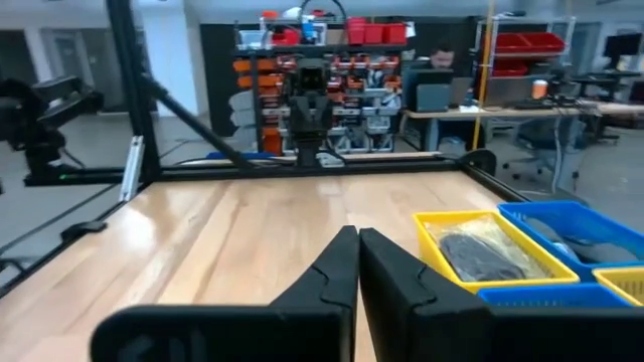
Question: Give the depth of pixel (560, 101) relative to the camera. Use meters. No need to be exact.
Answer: 2.36

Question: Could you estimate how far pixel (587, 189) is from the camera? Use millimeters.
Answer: 2593

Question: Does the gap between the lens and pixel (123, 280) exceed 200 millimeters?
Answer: yes

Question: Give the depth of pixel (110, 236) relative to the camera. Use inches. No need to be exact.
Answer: 19

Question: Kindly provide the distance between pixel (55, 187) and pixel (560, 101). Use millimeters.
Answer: 2903

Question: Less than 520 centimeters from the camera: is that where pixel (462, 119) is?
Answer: yes

